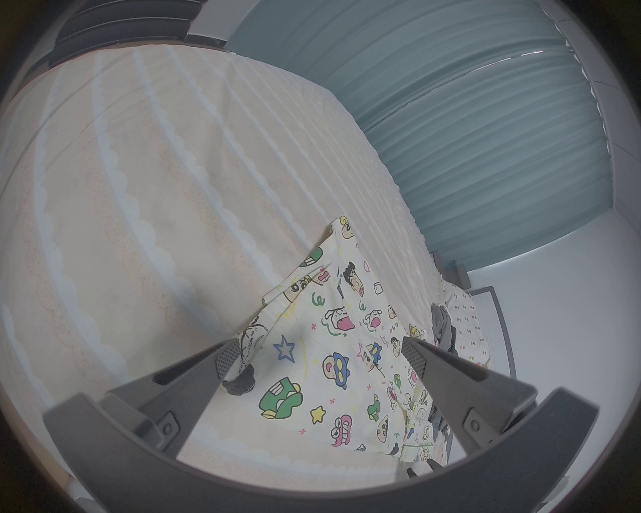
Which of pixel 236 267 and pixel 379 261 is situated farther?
pixel 379 261

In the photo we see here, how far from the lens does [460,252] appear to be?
1.467 meters

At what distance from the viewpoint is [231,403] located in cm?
10.3

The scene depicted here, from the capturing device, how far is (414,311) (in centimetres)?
50.5

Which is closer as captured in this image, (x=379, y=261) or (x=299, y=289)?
(x=299, y=289)

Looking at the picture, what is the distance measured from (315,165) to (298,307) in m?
0.293

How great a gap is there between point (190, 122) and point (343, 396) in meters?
0.393

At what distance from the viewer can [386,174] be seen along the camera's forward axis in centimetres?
91.6

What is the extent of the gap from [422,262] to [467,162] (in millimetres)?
933

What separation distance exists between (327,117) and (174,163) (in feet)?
2.008

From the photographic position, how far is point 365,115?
102.4 centimetres

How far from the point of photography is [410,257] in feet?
2.130

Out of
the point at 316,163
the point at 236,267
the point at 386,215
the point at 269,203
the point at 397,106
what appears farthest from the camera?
the point at 397,106

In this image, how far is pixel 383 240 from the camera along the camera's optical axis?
1.558 feet

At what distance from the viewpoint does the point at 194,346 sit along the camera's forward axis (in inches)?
4.22

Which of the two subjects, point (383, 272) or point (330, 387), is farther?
point (383, 272)

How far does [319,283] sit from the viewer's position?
199 mm

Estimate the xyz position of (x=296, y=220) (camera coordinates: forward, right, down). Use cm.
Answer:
(24.0, -3.2, -5.1)

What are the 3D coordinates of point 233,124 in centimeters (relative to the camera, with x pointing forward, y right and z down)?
(20.4, -13.0, -19.8)

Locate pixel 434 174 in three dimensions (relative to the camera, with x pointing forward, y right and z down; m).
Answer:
(1.114, 0.891, -0.632)

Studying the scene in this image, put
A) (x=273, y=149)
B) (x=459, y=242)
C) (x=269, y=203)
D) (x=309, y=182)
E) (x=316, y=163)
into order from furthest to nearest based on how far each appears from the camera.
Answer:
(x=459, y=242)
(x=316, y=163)
(x=309, y=182)
(x=273, y=149)
(x=269, y=203)

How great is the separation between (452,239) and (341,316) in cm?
175.9

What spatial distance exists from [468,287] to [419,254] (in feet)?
3.432
